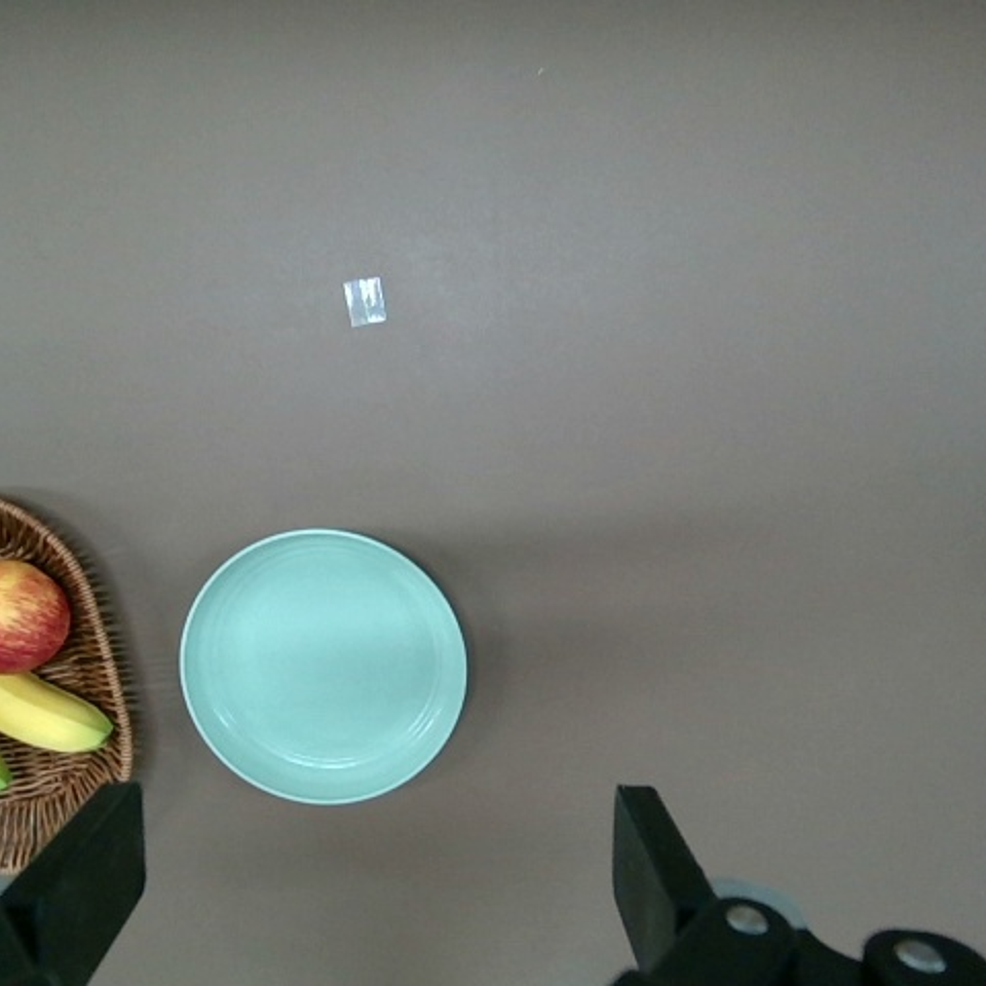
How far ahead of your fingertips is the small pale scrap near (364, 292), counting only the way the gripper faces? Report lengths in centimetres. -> 38.7
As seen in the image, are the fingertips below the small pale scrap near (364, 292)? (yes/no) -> yes
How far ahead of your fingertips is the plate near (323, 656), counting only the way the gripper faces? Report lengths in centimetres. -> 39.9
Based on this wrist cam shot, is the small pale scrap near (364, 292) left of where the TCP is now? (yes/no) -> yes
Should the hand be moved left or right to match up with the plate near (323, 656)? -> left
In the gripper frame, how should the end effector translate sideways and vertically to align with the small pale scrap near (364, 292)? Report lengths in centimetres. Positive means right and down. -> [-3.5, -17.0]
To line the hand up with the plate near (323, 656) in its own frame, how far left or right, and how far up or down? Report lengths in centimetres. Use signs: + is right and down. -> [-6.8, 8.3]
